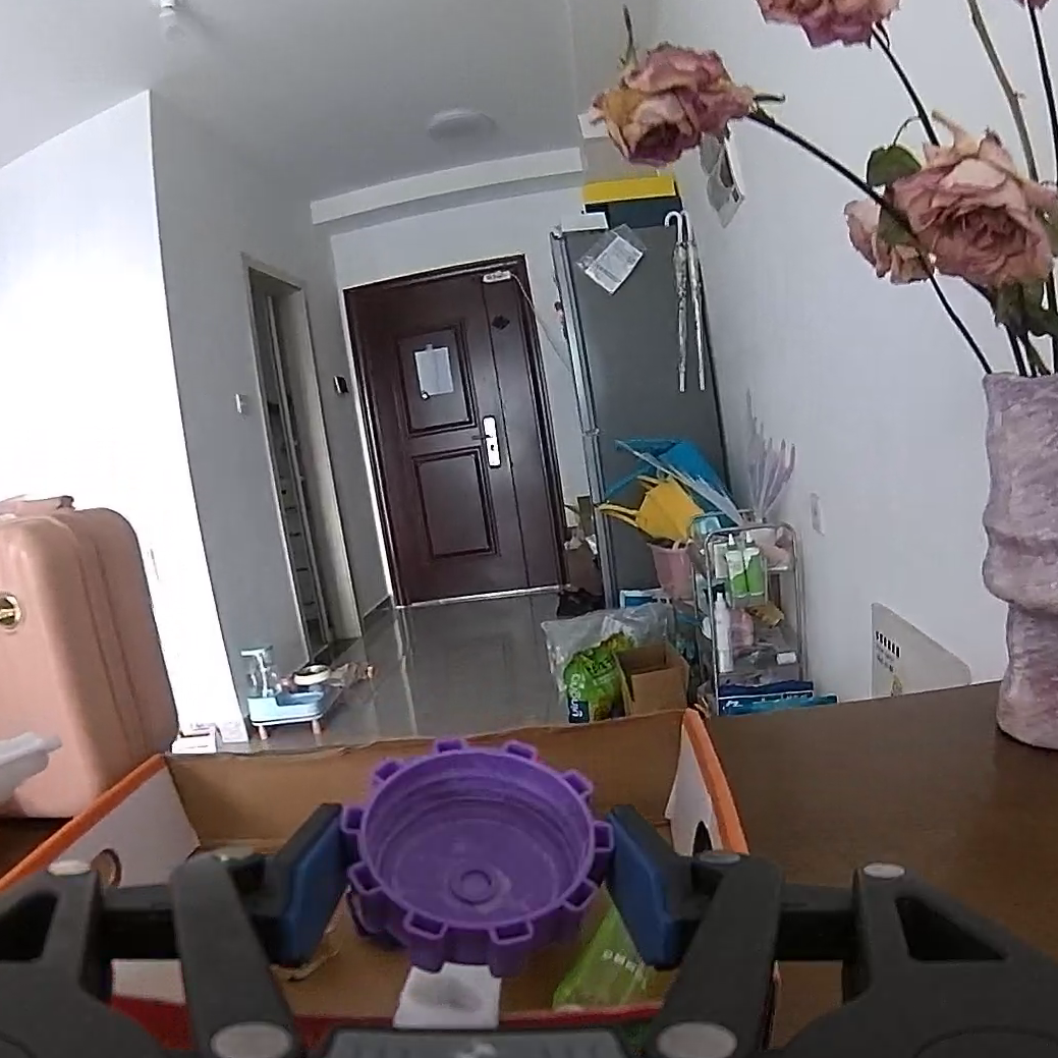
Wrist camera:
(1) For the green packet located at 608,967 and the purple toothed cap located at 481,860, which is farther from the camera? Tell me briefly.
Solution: The green packet sits farther back.
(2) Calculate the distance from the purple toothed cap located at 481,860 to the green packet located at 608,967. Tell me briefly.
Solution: 7.5 inches or so.
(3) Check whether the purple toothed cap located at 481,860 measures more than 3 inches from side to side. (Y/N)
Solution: N
